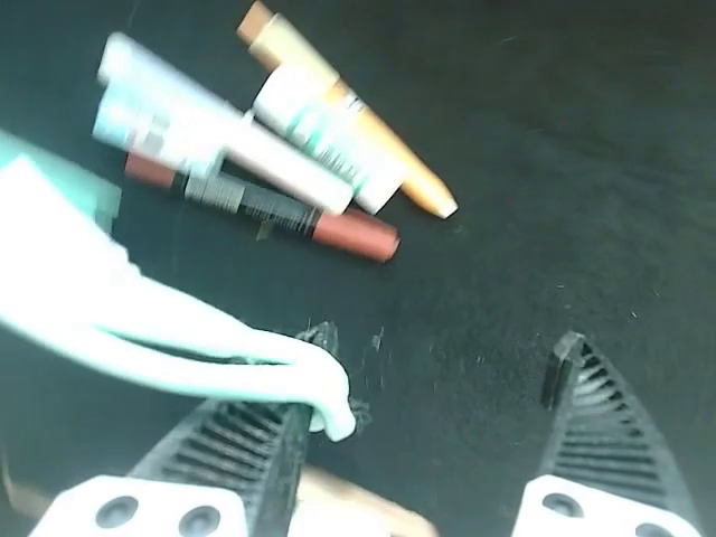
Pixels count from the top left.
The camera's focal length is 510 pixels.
**Question:** What is the depth value of pixel column 468, row 236? Use centimetres. Leave out the unit.
**Answer:** 26.8

**Question:** What is the depth value of pixel column 352, row 163? Use centimetres. Leave out the unit.
**Answer:** 26.9

**Question:** What is the depth value of pixel column 49, row 66? Use centimetres. Leave out the unit.
**Answer:** 27.7

**Question:** What is the depth value of pixel column 260, row 225? Use centimetres. Leave out the unit.
**Answer:** 27.0

**Question:** What is the depth value of pixel column 264, row 169? Use centimetres. Leave out the unit.
**Answer:** 26.8

**Question:** What is the depth value of pixel column 493, row 109? Use centimetres. Leave out the unit.
**Answer:** 27.3

**Question:** Looking at this photo, what's the depth of pixel column 55, row 24? Use centimetres. Leave out the unit.
**Answer:** 27.8

